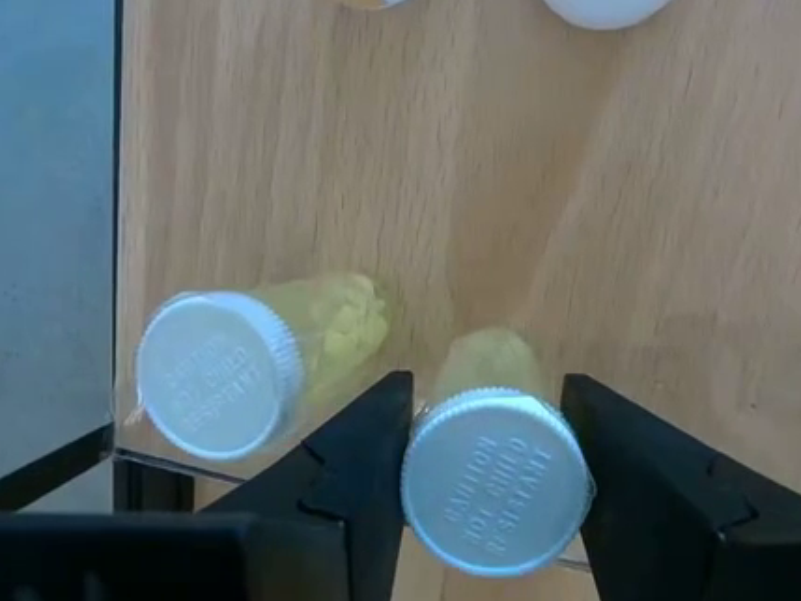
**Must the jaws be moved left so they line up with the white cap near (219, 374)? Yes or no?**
Yes.

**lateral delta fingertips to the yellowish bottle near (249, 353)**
Left by 3.9 cm.

